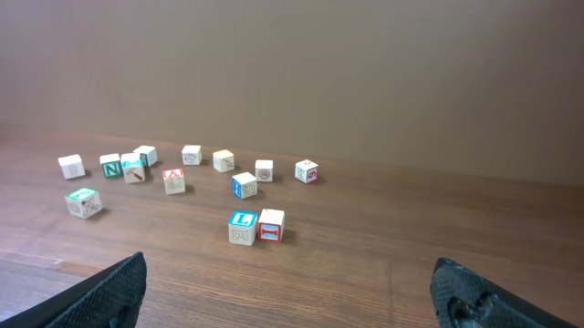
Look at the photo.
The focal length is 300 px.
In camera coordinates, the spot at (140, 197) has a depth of 47 cm.
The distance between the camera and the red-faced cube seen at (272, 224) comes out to 38 cm.
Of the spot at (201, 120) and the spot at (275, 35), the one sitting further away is the spot at (201, 120).
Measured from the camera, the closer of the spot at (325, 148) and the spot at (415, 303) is the spot at (415, 303).
